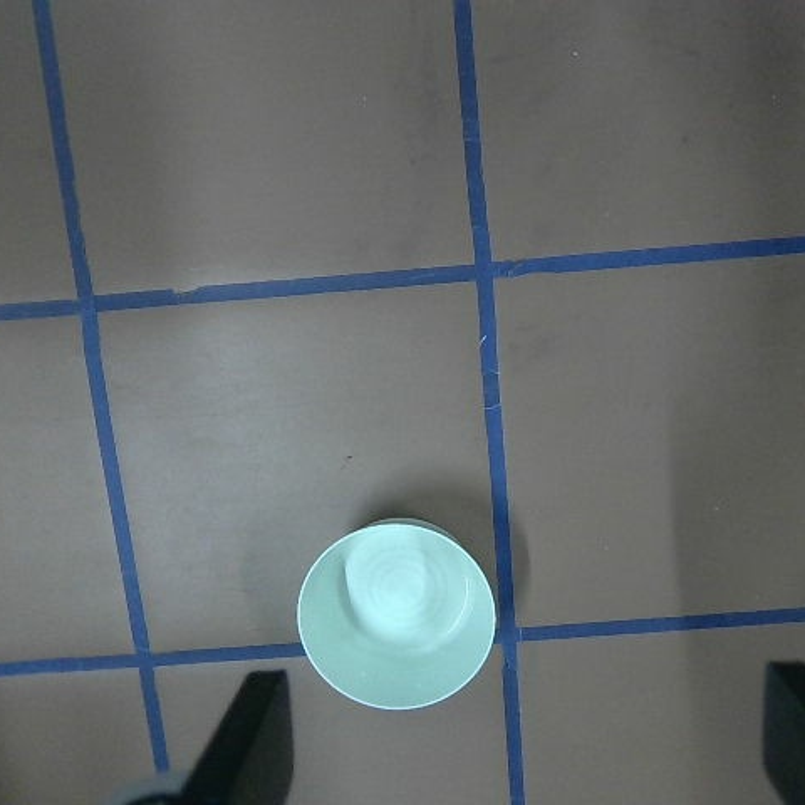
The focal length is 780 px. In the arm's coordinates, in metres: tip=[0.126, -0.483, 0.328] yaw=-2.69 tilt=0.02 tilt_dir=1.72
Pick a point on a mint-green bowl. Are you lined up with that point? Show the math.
Mint-green bowl: at (396, 604)
Going straight down, the gripper lands at: (491, 432)
Gap right in the picture: about -0.063 m
Gap up in the picture: about -0.114 m
Picture right, in the arm's axes = (cos(yaw), sin(yaw)) = (cos(-2.69), sin(-2.69)) = (-0.900, -0.436)
Picture up, in the arm's axes = (-sin(yaw), cos(yaw)) = (0.436, -0.900)
Move = gap right * picture right + gap up * picture up = -0.063 * (-0.900, -0.436) + (-0.114) * (0.436, -0.900) = (0.007, 0.130) m
Target = tip + move = (0.126, -0.483) + (0.007, 0.130) = (0.133, -0.353) m
Distance to move = sqrt(0.007^2 + 0.130^2) = 0.130 m
Lined up (within 0.02 m)? 0.130 >= 0.02, so no
